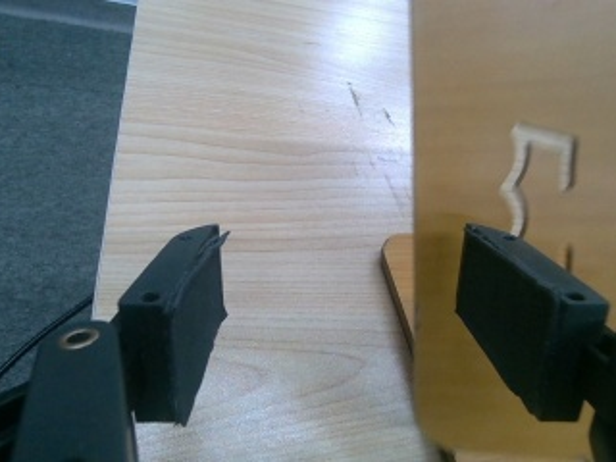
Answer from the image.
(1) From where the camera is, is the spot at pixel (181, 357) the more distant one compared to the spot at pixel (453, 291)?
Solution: no
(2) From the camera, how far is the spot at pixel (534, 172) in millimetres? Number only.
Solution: 99
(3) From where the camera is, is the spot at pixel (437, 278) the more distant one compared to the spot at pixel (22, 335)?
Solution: no
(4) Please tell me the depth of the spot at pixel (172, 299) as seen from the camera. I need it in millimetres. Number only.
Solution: 66
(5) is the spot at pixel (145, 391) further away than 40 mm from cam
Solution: yes
